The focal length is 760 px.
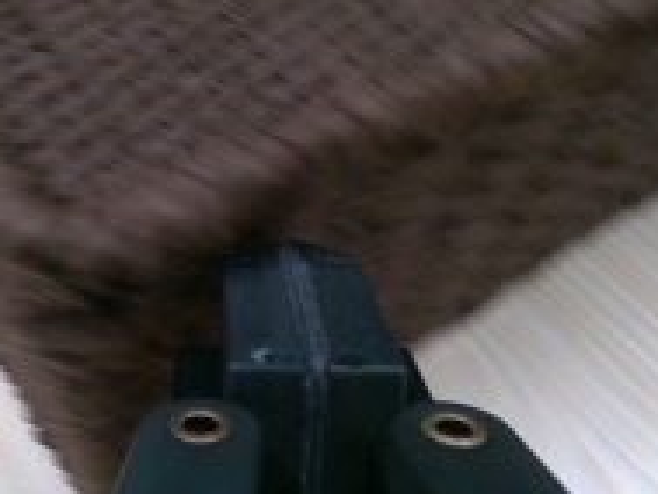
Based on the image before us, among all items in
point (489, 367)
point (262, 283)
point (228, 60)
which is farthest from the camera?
point (228, 60)

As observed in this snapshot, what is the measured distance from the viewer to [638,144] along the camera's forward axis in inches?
8.48

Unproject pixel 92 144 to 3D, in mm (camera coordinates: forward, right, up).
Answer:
(236, -76, 33)

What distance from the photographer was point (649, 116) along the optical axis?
0.20 m

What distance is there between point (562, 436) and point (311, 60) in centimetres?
14.9

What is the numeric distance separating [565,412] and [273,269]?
0.14 m

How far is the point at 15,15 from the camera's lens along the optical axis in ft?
0.87

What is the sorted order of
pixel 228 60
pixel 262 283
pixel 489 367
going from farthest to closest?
pixel 228 60
pixel 489 367
pixel 262 283

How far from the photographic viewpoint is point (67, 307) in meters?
0.09

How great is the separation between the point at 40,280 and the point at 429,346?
14.2 centimetres

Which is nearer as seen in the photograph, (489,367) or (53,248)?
(53,248)

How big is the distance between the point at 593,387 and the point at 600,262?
45 mm

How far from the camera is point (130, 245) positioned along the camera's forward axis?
0.09 meters

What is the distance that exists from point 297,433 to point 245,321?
0.01 meters

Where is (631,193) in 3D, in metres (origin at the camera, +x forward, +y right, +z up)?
(0.244, 0.089, 0.016)

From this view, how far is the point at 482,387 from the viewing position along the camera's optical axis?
0.707 ft

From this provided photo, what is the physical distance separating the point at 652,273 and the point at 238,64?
15.1 centimetres

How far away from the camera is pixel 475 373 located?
218 millimetres

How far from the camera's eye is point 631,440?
0.21 metres

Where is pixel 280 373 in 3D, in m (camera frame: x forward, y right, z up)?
(0.075, -0.005, -0.013)

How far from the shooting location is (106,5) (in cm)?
27.7

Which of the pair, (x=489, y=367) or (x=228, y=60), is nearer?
(x=489, y=367)
